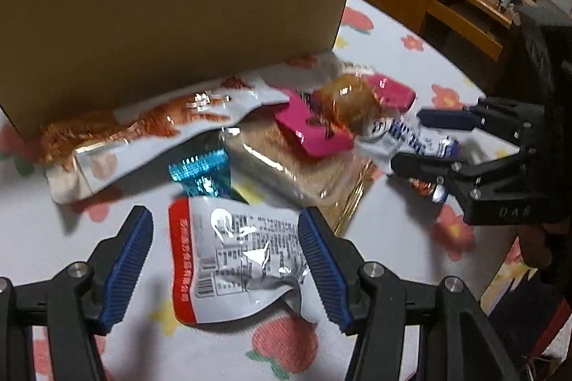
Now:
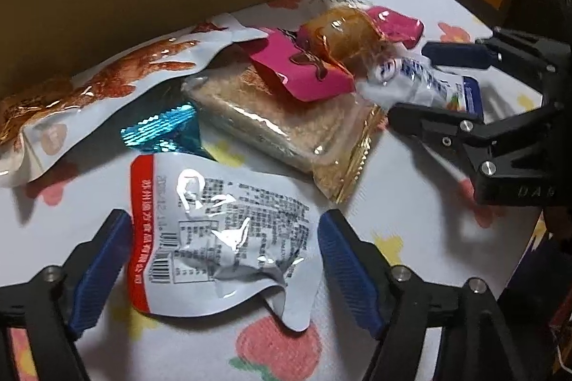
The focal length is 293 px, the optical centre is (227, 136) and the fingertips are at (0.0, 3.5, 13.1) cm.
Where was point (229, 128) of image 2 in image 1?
[255, 172]
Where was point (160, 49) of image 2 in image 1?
[199, 100]
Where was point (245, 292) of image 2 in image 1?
[270, 298]
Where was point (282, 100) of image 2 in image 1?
[298, 154]
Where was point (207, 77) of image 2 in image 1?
[239, 130]
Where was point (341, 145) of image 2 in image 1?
[340, 191]
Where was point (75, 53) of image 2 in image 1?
[116, 90]
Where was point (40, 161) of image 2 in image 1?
[89, 183]
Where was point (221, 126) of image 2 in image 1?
[249, 170]
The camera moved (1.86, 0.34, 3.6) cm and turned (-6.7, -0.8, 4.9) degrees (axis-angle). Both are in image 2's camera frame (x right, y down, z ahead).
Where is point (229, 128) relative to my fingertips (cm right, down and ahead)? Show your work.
Same point in image 1: (255, 172)
Lens distortion: small
Corrected for the turn = (255, 172) rotated by (6.7, 0.8, -4.9) degrees = (260, 135)
Disparity in x = 260 - 229 = 31 px
Pixels from centre = 260 - 227 = 33 px
Depth = (focal length × move right - pixels from centre × move ahead) / disparity = (293 × 1.86 - 33 × 3.6) / 31 = (544.98 - 118.8) / 31 = 426.18 / 31 = 13.7 cm
Right of the camera = (x - centre x) × depth / focal length = (229 - 227) × 13.7 / 293 = 0.1 cm
Down from the camera = (y - centre y) × depth / focal length = (128 - 136) × 13.7 / 293 = -0.4 cm
Offset = (right, down, depth) - fingertips = (0.1, -0.4, 13.7) - (0.0, 3.5, 13.1) = (0.1, -3.9, 0.6) cm
Would closing now pinch that exact spot? no
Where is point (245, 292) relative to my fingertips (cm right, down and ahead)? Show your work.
Same point in image 1: (270, 298)
Lens distortion: too large to triangulate
Depth ≈ 9.5 cm
Right of the camera ≈ 0.7 cm
Down from the camera ≈ 5.7 cm
Offset = (right, down, depth) - fingertips = (0.7, 5.7, 9.5) - (0.0, 3.5, 13.1) = (0.7, 2.2, -3.6) cm
Would closing now pinch that exact spot? maybe
